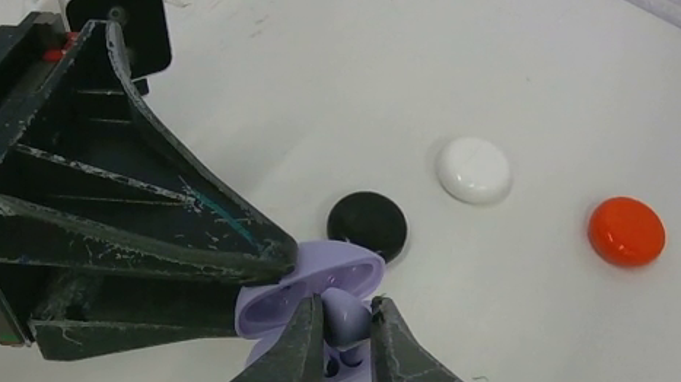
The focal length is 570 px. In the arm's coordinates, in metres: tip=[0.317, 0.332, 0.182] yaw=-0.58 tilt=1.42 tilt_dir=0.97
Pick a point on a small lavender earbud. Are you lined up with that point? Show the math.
Small lavender earbud: pixel (355, 318)
Where the gripper would land if it went straight down: (350, 308)
Error right in the picture ≈ 0.001 m
Error up in the picture ≈ -0.004 m
Picture right, in the arm's axes = (cos(yaw), sin(yaw)) = (cos(-0.58), sin(-0.58)) = (0.836, -0.548)
Picture up, in the arm's axes = (-sin(yaw), cos(yaw)) = (0.548, 0.836)
Move = error right × picture right + error up × picture up = 0.001 × (0.836, -0.548) + (-0.004) × (0.548, 0.836) = (-0.001, -0.004) m
Target = tip + move = (0.317, 0.332) + (-0.001, -0.004) = (0.316, 0.328) m
Length of the move = √((-0.001)² + (-0.004)²) = 0.004 m
Lined up (within 0.02 m)? 0.004 < 0.02, so yes
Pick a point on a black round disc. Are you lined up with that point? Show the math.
Black round disc: pixel (368, 225)
Where the gripper would land if it went straight down: (350, 308)
Error right in the picture ≈ 0.028 m
Error up in the picture ≈ 0.121 m
Picture right, in the arm's axes = (cos(yaw), sin(yaw)) = (cos(-0.58), sin(-0.58)) = (0.836, -0.548)
Picture up, in the arm's axes = (-sin(yaw), cos(yaw)) = (0.548, 0.836)
Move = error right × picture right + error up × picture up = 0.028 × (0.836, -0.548) + 0.121 × (0.548, 0.836) = (0.090, 0.086) m
Target = tip + move = (0.317, 0.332) + (0.090, 0.086) = (0.407, 0.418) m
Length of the move = √(0.090² + 0.086²) = 0.124 m
Lined up (within 0.02 m)? 0.124 ≥ 0.02, so no
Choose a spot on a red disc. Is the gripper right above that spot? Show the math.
Red disc: pixel (626, 231)
Where the gripper would land if it went straight down: (350, 308)
Error right in the picture ≈ 0.197 m
Error up in the picture ≈ 0.130 m
Picture right, in the arm's axes = (cos(yaw), sin(yaw)) = (cos(-0.58), sin(-0.58)) = (0.836, -0.548)
Picture up, in the arm's axes = (-sin(yaw), cos(yaw)) = (0.548, 0.836)
Move = error right × picture right + error up × picture up = 0.197 × (0.836, -0.548) + 0.130 × (0.548, 0.836) = (0.236, 0.001) m
Target = tip + move = (0.317, 0.332) + (0.236, 0.001) = (0.553, 0.333) m
Length of the move = √(0.236² + 0.001²) = 0.236 m
Lined up (within 0.02 m)? 0.236 ≥ 0.02, so no
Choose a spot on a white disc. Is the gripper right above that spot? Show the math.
White disc: pixel (474, 166)
Where the gripper would land if it went straight down: (350, 308)
Error right in the picture ≈ 0.100 m
Error up in the picture ≈ 0.172 m
Picture right, in the arm's axes = (cos(yaw), sin(yaw)) = (cos(-0.58), sin(-0.58)) = (0.836, -0.548)
Picture up, in the arm's axes = (-sin(yaw), cos(yaw)) = (0.548, 0.836)
Move = error right × picture right + error up × picture up = 0.100 × (0.836, -0.548) + 0.172 × (0.548, 0.836) = (0.178, 0.089) m
Target = tip + move = (0.317, 0.332) + (0.178, 0.089) = (0.495, 0.421) m
Length of the move = √(0.178² + 0.089²) = 0.199 m
Lined up (within 0.02 m)? 0.199 ≥ 0.02, so no
